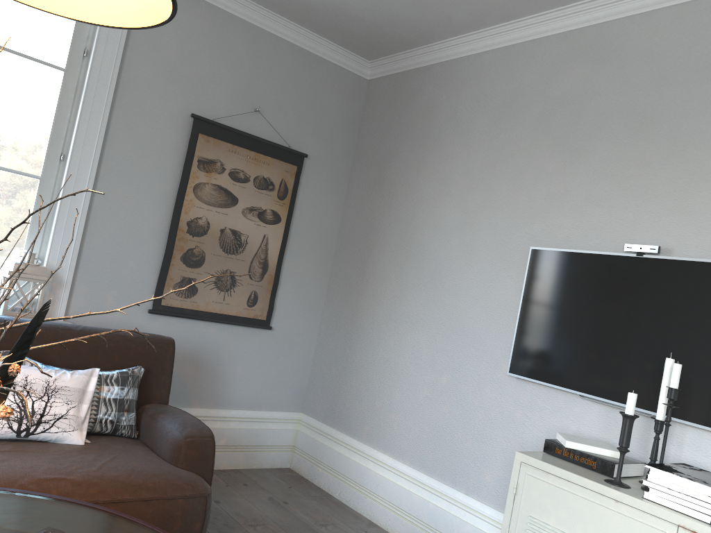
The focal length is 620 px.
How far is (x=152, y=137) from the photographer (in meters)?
3.35

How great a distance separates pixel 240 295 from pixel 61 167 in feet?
3.95

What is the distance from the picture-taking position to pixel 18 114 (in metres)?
2.99

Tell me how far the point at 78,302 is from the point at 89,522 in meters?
1.83

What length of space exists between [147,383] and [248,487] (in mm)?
1074

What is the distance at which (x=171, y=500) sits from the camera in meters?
2.18

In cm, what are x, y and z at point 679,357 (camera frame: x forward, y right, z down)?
(229, 120, 35)

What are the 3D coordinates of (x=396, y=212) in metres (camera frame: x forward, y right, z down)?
(3.74, 0.25, -0.31)

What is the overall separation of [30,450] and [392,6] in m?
2.67

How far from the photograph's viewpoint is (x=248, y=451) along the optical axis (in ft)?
12.6

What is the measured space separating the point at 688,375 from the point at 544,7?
6.02 feet

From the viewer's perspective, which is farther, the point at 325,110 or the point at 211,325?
the point at 325,110

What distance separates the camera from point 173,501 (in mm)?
2186

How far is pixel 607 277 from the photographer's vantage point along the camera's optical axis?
2.57 metres

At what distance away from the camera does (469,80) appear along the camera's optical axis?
346cm

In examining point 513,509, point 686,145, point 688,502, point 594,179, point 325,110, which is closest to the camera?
point 688,502

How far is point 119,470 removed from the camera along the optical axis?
2.15m

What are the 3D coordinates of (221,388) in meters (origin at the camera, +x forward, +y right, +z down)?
(3.72, -0.81, 0.76)

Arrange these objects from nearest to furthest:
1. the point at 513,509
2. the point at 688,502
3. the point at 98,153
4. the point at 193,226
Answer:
the point at 688,502 < the point at 513,509 < the point at 98,153 < the point at 193,226

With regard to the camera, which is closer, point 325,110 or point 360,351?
point 360,351

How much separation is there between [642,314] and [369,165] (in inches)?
82.4

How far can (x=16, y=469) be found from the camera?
197 centimetres

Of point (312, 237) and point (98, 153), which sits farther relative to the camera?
point (312, 237)
